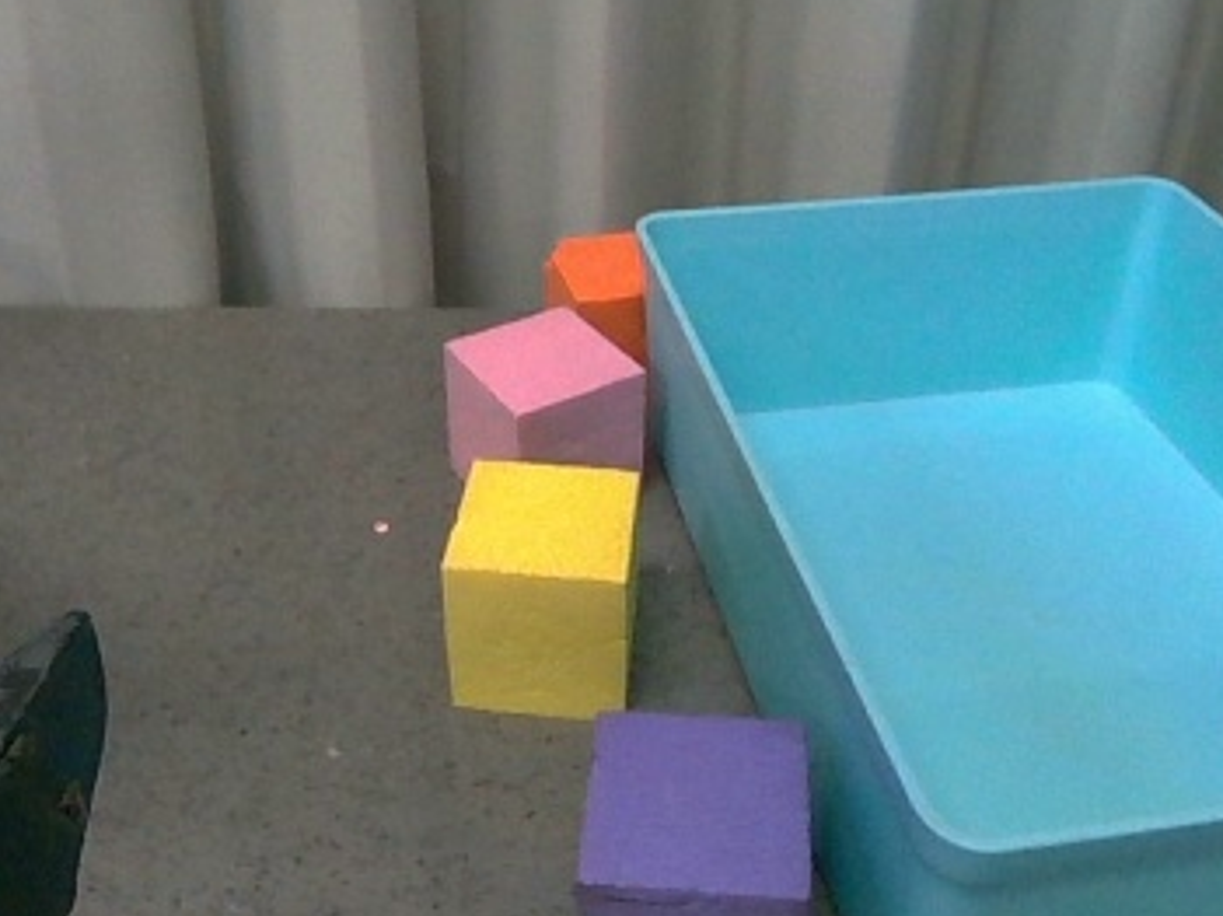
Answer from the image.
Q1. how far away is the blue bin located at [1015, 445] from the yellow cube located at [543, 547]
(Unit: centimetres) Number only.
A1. 25.4

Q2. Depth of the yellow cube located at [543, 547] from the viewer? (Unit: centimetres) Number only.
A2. 43.1

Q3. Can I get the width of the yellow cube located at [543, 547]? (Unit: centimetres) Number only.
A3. 5.7

